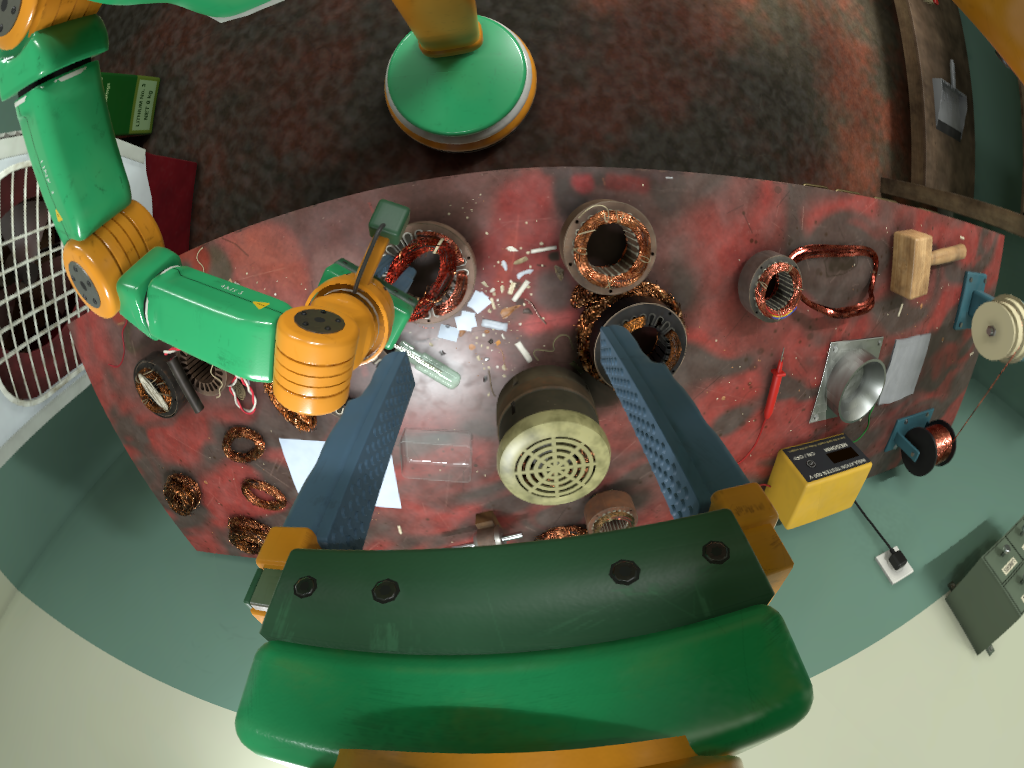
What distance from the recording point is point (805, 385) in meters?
0.597

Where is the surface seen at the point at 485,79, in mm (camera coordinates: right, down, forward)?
(-65, -747, 785)

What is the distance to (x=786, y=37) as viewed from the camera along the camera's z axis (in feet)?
2.579

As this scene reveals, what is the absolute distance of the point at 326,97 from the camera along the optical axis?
3.019 feet

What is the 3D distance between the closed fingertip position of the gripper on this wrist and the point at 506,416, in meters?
0.352

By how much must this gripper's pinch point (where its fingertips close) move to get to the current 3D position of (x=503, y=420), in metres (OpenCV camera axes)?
(-0.008, 0.059, 0.353)

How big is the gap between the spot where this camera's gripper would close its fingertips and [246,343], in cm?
15.8

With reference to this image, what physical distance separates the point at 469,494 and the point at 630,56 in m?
1.280

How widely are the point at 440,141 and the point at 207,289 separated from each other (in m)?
0.903

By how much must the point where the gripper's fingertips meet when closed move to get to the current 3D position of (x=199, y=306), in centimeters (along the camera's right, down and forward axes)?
(-18.8, -3.5, 2.2)

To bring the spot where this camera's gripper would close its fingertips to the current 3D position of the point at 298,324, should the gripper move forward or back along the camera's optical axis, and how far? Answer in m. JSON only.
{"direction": "forward", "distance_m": 0.033}

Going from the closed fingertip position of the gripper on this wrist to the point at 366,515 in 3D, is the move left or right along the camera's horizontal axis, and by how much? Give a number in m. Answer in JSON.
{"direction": "left", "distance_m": 0.037}

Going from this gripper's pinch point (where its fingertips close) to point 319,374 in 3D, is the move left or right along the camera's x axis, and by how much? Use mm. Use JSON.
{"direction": "left", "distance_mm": 105}

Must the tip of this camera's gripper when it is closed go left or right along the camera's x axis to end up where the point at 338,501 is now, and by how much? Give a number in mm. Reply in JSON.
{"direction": "left", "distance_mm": 39}

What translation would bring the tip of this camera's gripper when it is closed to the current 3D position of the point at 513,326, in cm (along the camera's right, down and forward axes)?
(0.5, -6.5, 36.5)

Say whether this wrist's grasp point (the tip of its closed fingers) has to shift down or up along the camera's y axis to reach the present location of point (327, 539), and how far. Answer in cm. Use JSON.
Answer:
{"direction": "down", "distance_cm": 4.7}

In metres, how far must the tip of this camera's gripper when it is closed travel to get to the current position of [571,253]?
0.309

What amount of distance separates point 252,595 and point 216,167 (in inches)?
61.11

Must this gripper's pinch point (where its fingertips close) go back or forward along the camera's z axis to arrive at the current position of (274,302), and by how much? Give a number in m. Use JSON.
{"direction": "forward", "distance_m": 0.052}

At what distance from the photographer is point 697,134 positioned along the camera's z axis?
3.317 feet
